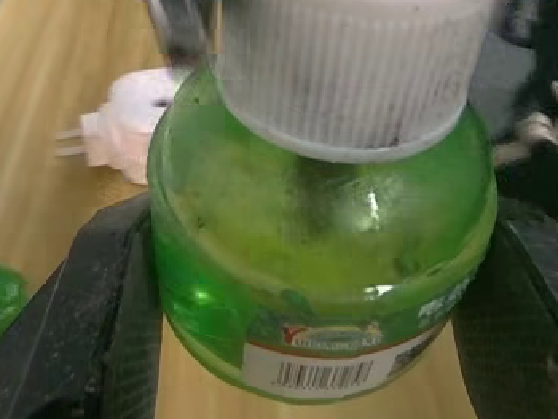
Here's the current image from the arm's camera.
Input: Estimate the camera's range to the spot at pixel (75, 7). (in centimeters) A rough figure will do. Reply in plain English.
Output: From the lens, the spot at pixel (75, 7) is about 44 centimeters away.
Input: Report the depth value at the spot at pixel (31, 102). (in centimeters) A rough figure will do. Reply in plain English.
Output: From the lens, the spot at pixel (31, 102) is about 36 centimeters away.
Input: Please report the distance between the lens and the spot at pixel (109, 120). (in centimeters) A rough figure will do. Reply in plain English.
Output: The depth of the spot at pixel (109, 120) is 32 centimeters.
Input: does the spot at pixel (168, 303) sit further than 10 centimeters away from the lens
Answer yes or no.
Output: No.
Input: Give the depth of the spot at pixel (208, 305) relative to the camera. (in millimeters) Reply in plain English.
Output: The z-distance from the camera to the spot at pixel (208, 305) is 73 millimeters.
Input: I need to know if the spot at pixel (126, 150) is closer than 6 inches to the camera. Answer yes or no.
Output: No.
